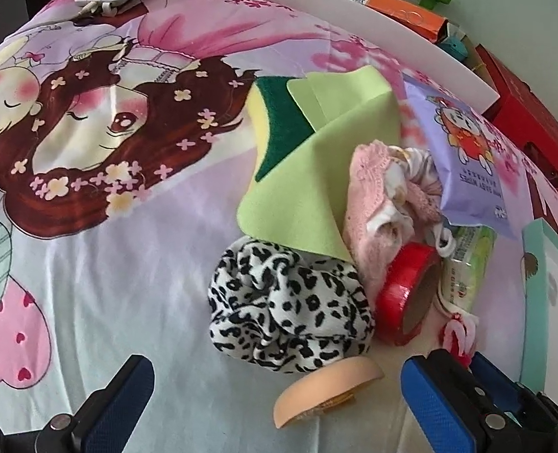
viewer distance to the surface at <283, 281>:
10 cm
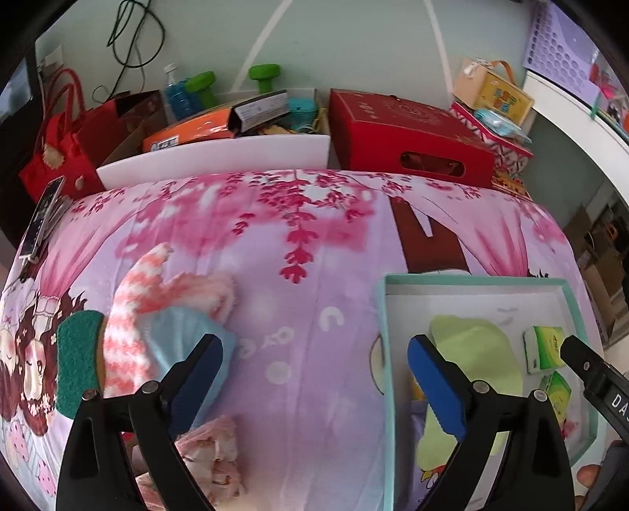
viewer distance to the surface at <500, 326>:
19 cm
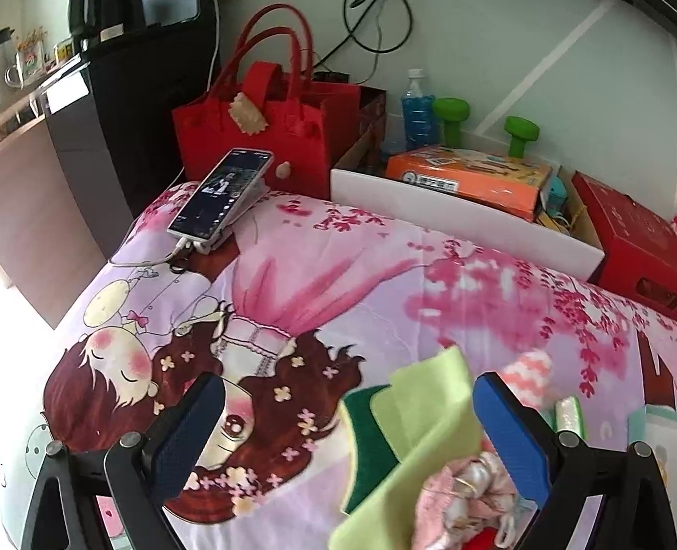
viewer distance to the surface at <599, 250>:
31 cm
